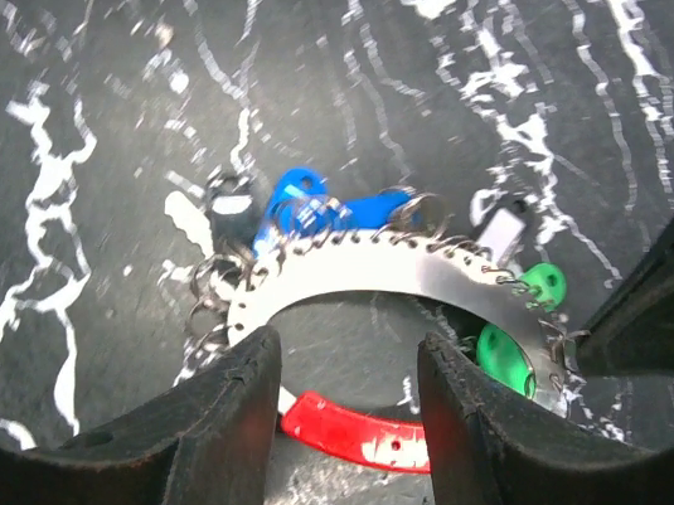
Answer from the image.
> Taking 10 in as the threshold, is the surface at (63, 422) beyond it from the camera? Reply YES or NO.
NO.
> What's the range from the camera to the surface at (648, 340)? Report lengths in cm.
18.6 cm.
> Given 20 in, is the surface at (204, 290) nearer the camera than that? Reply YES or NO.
YES.
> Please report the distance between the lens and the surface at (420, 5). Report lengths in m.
0.278 m.
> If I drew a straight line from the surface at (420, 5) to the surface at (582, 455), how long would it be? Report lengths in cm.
26.3 cm.
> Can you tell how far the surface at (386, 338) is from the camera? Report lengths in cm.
23.3 cm.
